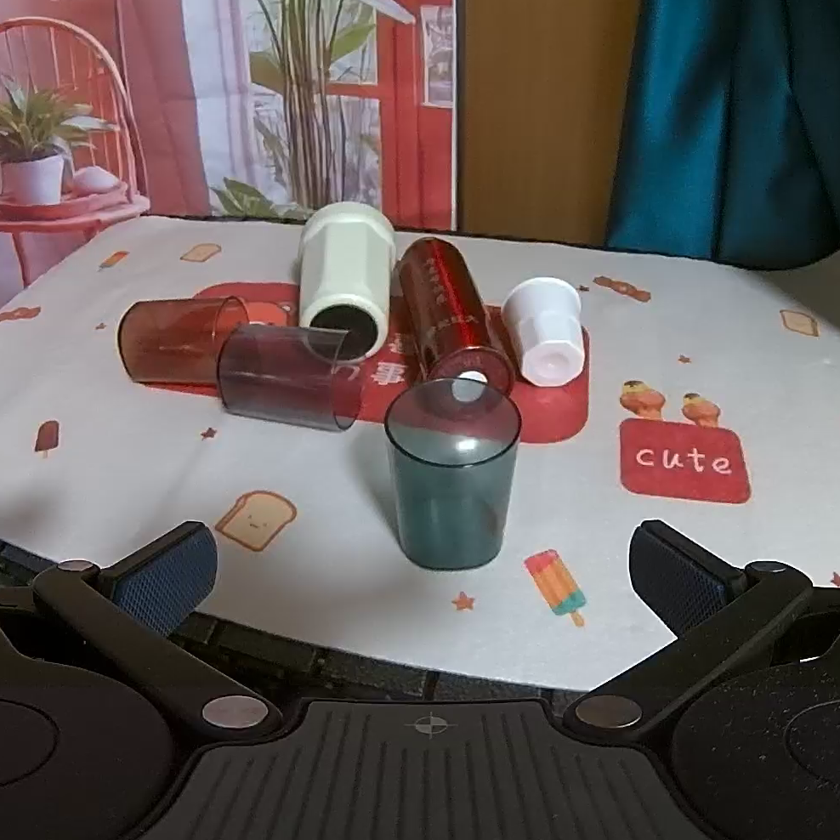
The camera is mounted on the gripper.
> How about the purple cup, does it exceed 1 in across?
yes
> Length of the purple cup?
4.2 in
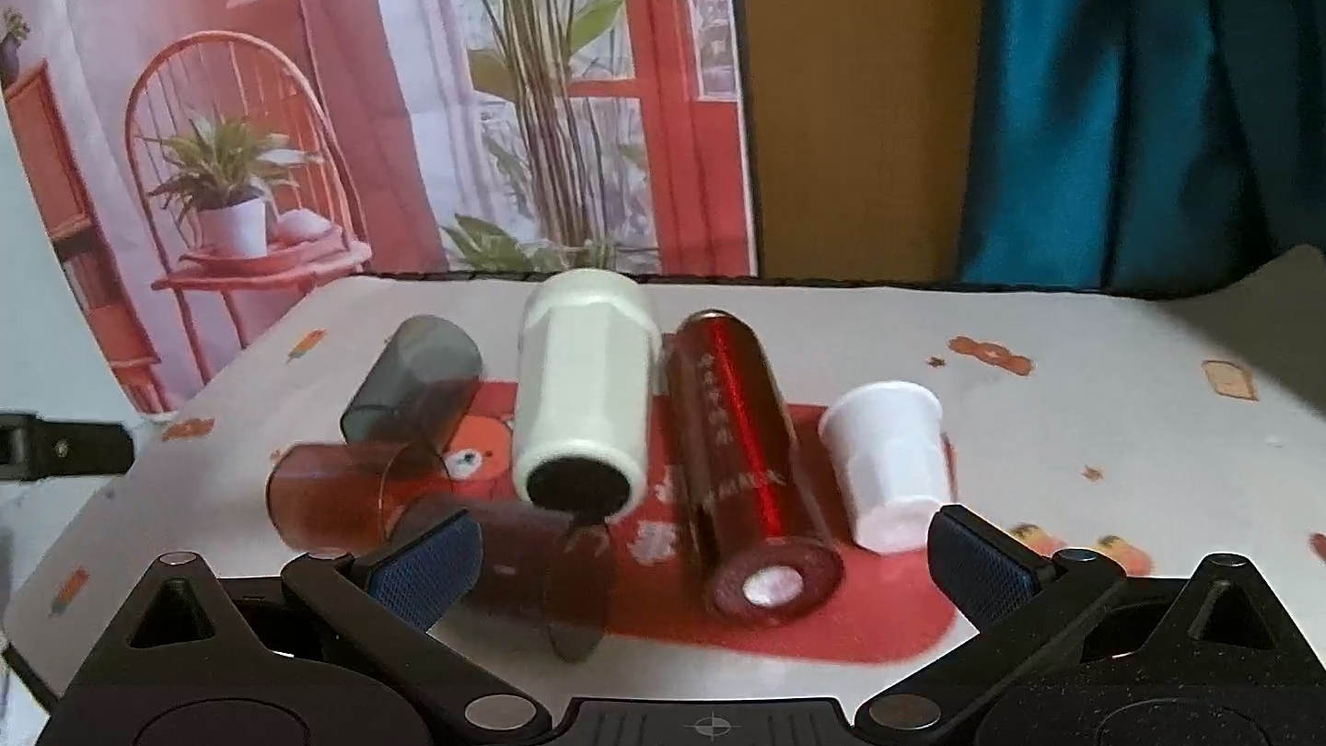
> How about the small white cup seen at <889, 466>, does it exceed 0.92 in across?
yes
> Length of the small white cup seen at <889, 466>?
3.3 in
